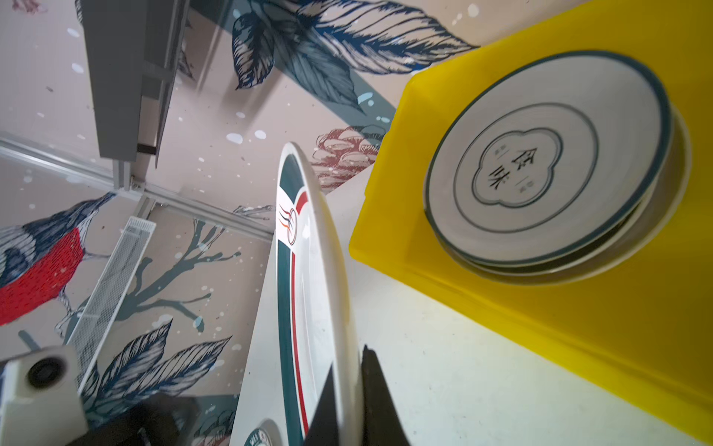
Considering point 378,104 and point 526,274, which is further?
point 378,104

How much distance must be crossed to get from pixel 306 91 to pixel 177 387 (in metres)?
0.75

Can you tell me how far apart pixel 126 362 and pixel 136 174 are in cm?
44.0

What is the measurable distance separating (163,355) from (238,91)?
25.29 inches

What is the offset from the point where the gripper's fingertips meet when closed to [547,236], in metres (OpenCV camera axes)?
(0.140, -0.039, 0.087)

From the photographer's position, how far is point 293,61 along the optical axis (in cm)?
38.4

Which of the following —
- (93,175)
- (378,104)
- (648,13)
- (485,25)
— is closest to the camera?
(648,13)

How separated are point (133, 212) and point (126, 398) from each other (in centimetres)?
42.5

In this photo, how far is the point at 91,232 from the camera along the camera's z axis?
619 millimetres

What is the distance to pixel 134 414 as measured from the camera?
0.724ft

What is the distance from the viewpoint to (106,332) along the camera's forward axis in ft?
1.82

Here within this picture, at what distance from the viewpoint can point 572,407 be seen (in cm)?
19.8

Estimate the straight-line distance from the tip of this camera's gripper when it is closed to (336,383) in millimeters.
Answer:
28

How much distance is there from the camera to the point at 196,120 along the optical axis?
0.50 m

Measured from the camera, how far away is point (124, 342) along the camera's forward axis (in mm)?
603

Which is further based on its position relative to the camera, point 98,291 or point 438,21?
point 98,291

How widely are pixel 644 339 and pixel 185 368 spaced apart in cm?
86.7

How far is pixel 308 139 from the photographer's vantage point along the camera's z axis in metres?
0.52

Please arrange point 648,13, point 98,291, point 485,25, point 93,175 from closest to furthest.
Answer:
point 648,13
point 485,25
point 98,291
point 93,175

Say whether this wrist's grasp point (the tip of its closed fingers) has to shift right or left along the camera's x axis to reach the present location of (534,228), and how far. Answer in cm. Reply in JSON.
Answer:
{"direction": "right", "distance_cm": 14.1}

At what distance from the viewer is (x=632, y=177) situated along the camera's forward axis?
0.489 feet

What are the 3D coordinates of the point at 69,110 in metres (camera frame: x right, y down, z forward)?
(-0.566, -0.201, 0.494)

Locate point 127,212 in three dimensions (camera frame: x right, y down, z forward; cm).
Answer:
(-61.3, -1.8, 67.1)

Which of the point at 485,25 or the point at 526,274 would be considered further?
the point at 485,25

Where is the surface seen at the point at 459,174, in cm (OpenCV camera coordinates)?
(11.4, -4.5, 27.3)

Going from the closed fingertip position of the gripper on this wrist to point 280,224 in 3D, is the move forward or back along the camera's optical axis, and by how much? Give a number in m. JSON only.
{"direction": "forward", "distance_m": 0.100}
